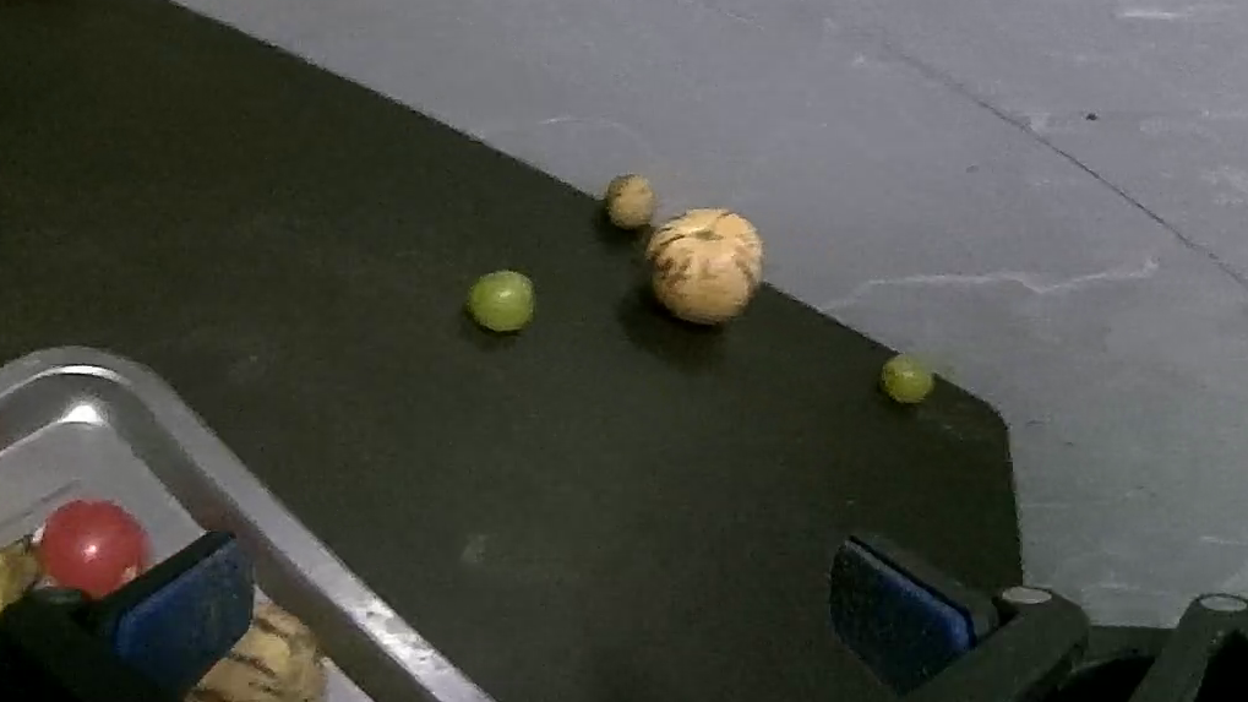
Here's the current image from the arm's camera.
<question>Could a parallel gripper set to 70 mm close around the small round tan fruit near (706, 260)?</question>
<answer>Yes</answer>
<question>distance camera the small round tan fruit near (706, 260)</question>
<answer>That's 393 mm.</answer>
